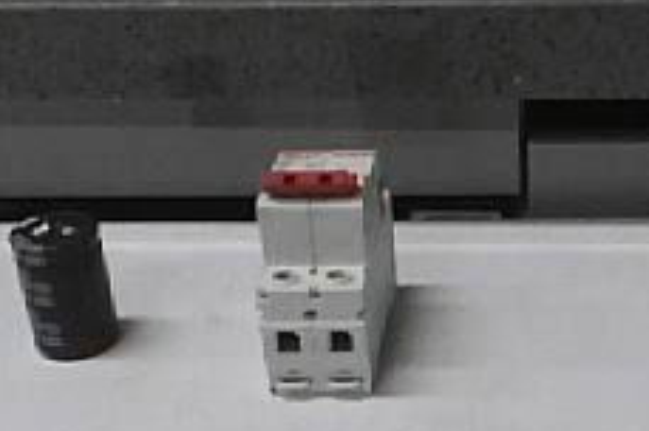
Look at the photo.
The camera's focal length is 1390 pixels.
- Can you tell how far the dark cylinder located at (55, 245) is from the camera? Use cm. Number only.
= 48
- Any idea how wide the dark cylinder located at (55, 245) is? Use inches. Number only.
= 1
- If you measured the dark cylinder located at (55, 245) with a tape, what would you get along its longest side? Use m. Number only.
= 0.05
